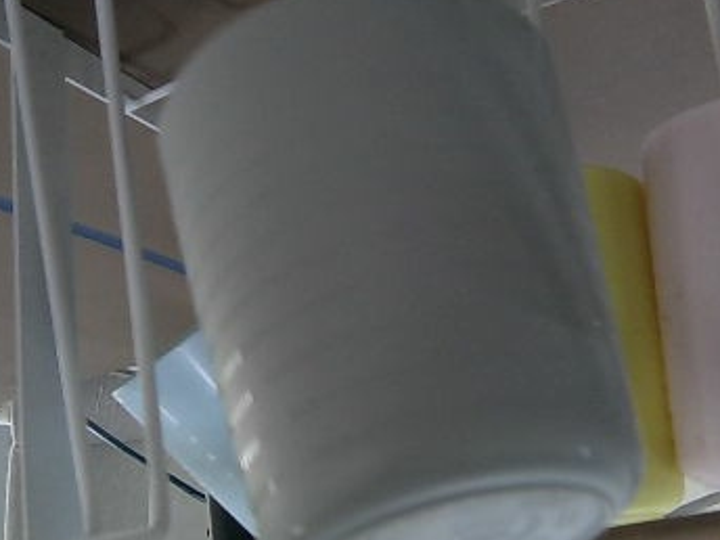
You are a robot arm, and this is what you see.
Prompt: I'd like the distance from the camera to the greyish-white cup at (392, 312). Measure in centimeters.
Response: 11.8

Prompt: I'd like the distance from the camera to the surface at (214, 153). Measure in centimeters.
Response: 13.2

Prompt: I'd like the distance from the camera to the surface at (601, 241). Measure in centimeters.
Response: 22.8

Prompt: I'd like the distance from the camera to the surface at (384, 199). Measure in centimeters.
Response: 12.1

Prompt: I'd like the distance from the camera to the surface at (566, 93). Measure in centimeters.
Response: 36.4

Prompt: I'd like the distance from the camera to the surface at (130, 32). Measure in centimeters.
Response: 29.2

